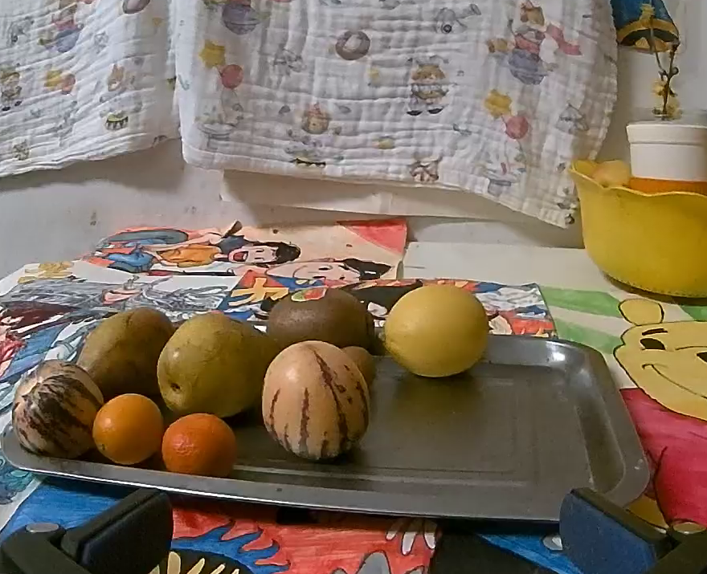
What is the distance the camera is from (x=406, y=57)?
59.9 centimetres

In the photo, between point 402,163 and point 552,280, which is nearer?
point 552,280

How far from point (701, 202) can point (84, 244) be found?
0.725 metres

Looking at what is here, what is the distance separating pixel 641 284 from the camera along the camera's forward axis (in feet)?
1.581

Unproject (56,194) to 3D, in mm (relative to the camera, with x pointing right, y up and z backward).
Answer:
(-404, 134, -745)

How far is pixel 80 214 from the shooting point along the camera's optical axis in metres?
0.749

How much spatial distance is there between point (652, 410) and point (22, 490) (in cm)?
33.7

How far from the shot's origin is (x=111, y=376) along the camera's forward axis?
30.5 cm

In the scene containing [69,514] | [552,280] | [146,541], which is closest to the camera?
[146,541]

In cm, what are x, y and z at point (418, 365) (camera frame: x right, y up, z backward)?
(3.7, -4.4, -33.7)

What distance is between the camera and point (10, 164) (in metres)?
0.729

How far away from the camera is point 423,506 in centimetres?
20.6

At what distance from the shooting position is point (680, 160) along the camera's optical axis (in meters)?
0.455

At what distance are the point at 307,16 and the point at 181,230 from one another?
0.300 metres

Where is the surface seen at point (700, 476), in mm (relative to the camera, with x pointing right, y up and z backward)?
(168, -88, -244)

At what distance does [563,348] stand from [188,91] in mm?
461

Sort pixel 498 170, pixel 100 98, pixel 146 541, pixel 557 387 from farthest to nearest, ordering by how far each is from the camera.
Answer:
pixel 100 98 > pixel 498 170 > pixel 557 387 > pixel 146 541

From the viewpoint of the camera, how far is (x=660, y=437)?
27.8 centimetres

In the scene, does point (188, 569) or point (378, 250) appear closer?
point (188, 569)

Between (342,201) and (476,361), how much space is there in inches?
13.57

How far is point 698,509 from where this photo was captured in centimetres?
22.2

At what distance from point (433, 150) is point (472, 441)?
409 mm

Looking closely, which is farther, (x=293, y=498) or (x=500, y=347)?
(x=500, y=347)
